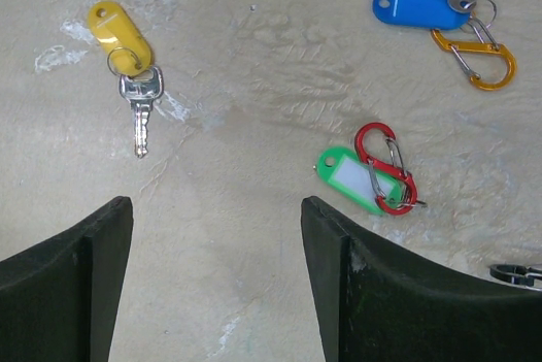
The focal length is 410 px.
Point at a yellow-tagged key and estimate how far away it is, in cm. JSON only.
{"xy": [128, 51], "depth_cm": 22.8}
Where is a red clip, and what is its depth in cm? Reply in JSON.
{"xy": [396, 169], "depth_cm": 21.4}
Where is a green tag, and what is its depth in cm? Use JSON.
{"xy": [341, 169], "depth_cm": 22.1}
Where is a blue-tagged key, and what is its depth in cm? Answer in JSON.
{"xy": [399, 4], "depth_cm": 21.4}
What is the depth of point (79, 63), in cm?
23.8
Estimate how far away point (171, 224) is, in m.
0.236
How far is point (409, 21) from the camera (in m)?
0.213
